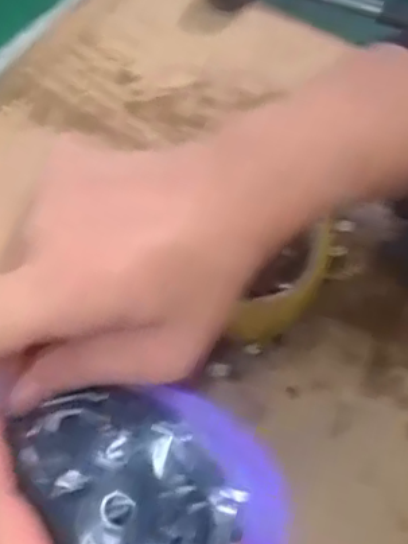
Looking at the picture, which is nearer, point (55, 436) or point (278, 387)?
point (55, 436)

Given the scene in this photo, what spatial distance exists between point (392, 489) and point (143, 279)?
7.65 inches

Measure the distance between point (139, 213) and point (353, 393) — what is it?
0.634 feet

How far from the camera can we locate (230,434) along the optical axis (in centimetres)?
30.1

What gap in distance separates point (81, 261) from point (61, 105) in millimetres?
254

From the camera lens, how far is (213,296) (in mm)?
279

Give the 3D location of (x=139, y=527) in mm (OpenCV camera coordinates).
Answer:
(-24, 88, 280)

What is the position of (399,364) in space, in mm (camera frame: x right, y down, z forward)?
(102, 47, 423)

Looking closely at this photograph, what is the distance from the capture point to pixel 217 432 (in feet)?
0.98

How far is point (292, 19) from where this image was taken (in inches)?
20.65

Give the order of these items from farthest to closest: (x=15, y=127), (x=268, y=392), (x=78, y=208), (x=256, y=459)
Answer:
(x=15, y=127)
(x=268, y=392)
(x=256, y=459)
(x=78, y=208)

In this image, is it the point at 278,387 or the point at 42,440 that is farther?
the point at 278,387

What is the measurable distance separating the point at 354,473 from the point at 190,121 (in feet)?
0.75

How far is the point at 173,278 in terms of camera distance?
0.892ft

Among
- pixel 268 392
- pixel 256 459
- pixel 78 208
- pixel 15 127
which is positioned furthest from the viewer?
pixel 15 127

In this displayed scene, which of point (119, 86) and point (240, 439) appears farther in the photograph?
point (119, 86)

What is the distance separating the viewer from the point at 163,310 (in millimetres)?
274

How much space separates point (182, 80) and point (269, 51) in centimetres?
6.5

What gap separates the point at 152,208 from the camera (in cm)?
27.1

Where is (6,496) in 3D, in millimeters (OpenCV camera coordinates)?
(-63, 70, 247)

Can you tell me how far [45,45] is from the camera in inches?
19.62

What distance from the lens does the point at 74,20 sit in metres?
0.51

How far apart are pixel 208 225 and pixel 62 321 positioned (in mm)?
63
